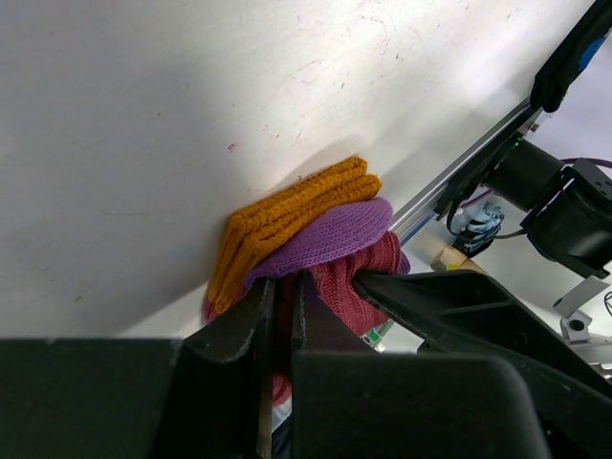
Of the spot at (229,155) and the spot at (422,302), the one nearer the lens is the spot at (229,155).
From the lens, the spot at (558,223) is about 362 millimetres away.
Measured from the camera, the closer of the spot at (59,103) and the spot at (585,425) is the spot at (59,103).
